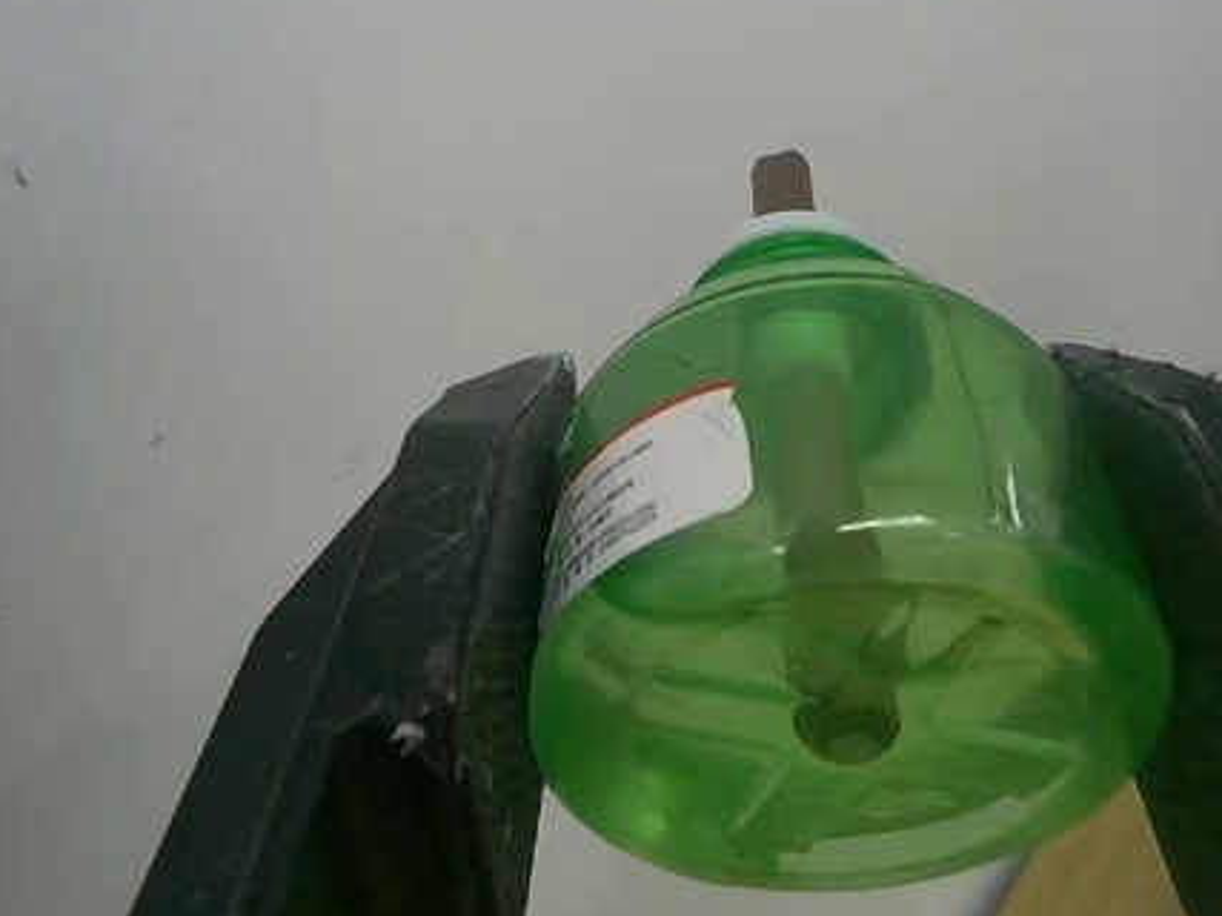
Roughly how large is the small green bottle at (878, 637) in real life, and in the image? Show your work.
Physical span ~ 4.6 cm
Edge pixels: (581, 402), (1095, 809)
Span in the image = sqrt((1095 - 581)**2 + (809 - 402)**2) = 656 px
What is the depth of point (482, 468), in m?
0.074
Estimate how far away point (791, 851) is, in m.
0.081
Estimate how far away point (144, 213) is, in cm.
21.2
